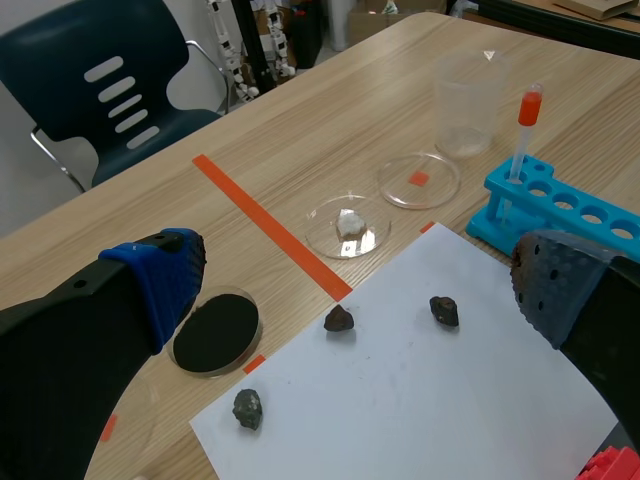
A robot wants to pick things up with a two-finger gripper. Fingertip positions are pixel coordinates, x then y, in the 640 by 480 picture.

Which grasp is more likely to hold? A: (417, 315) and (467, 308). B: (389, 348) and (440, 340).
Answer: A

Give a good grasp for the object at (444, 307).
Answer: [[416, 310], [471, 320]]

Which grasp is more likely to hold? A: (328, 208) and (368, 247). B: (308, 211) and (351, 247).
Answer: A

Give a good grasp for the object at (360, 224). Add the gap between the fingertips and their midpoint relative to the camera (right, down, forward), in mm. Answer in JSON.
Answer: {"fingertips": [[327, 229], [374, 222]], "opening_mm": 50, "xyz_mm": [29, -23, 416]}

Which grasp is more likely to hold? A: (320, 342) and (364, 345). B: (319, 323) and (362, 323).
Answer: B

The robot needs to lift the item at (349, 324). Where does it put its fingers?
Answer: [[313, 331], [364, 317]]

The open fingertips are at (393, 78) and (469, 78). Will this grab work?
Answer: No

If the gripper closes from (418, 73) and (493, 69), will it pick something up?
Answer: No

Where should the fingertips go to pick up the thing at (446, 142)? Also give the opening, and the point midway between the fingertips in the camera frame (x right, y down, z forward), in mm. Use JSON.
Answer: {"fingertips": [[428, 91], [511, 93]], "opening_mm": 90, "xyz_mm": [164, -175, 442]}

